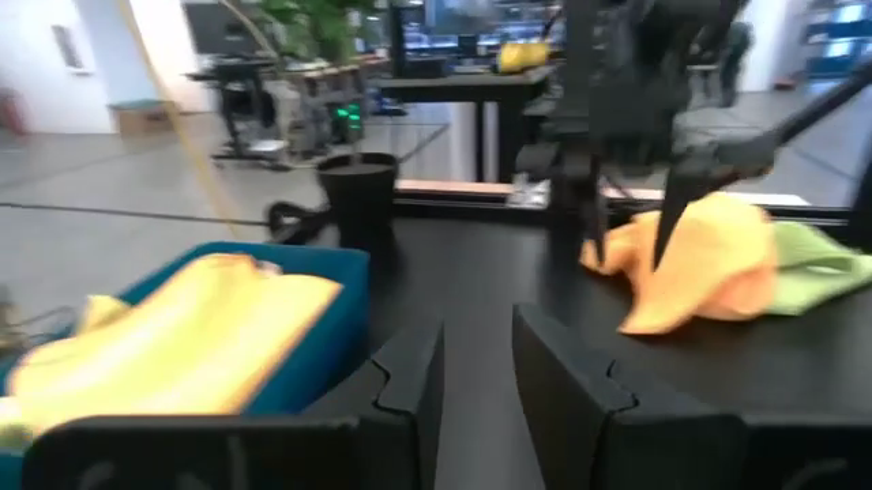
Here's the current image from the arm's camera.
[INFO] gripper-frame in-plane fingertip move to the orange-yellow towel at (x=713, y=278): right: 23.0 cm, down: 10.1 cm
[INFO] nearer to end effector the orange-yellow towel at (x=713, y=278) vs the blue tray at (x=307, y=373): the blue tray
